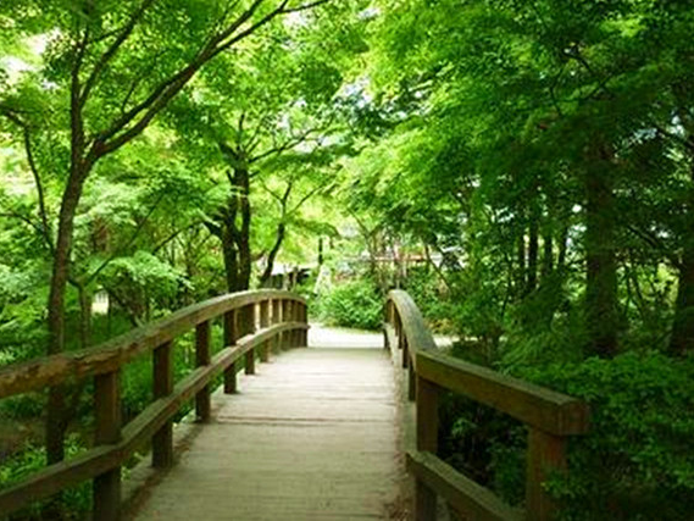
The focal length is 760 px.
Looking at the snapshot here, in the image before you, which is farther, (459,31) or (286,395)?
(286,395)

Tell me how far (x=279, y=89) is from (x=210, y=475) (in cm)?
688

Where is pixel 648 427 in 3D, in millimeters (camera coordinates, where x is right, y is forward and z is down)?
(922, 2311, 511)

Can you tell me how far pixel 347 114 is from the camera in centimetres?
1085

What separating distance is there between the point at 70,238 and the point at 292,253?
37.0 ft

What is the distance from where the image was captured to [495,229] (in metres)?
6.23

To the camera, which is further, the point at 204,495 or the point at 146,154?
the point at 146,154

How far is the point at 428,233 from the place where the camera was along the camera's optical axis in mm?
11386

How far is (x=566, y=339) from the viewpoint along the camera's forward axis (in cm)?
454

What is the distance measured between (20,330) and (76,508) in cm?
580

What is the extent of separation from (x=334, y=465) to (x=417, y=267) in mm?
16520

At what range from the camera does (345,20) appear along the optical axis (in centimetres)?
842

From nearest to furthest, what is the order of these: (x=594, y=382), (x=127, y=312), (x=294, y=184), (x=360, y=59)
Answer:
(x=594, y=382), (x=360, y=59), (x=127, y=312), (x=294, y=184)

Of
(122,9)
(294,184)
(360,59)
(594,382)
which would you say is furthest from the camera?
(294,184)

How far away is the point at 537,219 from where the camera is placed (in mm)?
5081

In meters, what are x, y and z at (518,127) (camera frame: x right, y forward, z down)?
(1.04, 4.59, -0.81)

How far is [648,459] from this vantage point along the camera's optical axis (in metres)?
2.26

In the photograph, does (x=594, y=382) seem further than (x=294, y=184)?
No

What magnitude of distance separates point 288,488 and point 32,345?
739cm

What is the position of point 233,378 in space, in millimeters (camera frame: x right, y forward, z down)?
(-1023, 6828, 1067)

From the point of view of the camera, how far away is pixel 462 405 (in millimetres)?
5887

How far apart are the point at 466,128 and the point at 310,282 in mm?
19879

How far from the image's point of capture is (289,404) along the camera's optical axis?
21.1 feet
